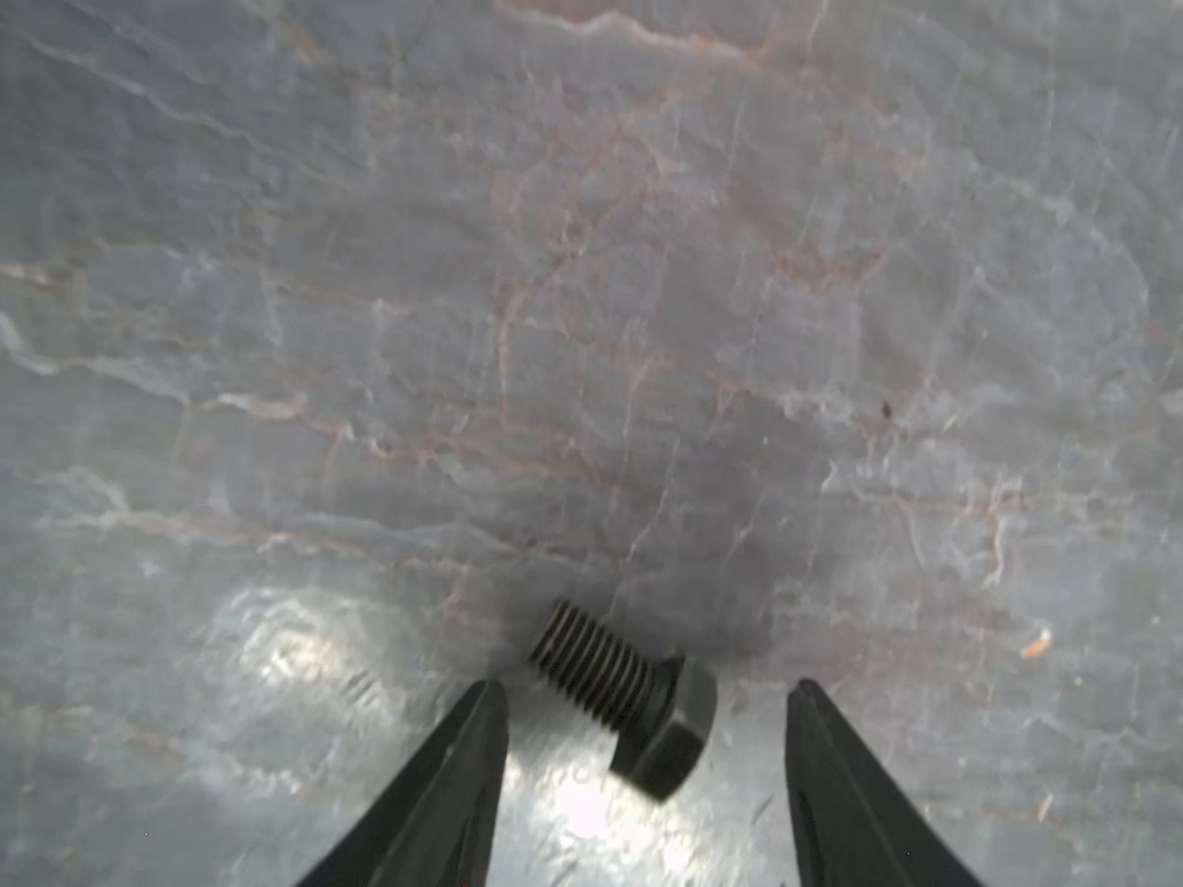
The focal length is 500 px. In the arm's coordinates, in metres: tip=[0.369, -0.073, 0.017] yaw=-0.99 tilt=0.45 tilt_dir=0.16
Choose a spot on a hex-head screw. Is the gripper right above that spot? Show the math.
Hex-head screw: pixel (625, 702)
Going straight down, the gripper lands at: (636, 715)
Gap right in the image ≈ -0.003 m
Gap up in the image ≈ 0.007 m
Image right, in the arm's axes = (cos(yaw), sin(yaw)) = (cos(-0.99), sin(-0.99)) = (0.549, -0.836)
Image up, in the arm's axes = (-sin(yaw), cos(yaw)) = (0.836, 0.549)
Move = gap right * image right + gap up * image up = -0.003 * (0.549, -0.836) + 0.007 * (0.836, 0.549) = (0.004, 0.006) m
Goal = tip + move = (0.369, -0.073) + (0.004, 0.006) = (0.373, -0.067) m
Length of the move = sqrt(0.004^2 + 0.006^2) = 0.007 m
Lined up (within 0.02 m)? 0.007 < 0.02, so yes
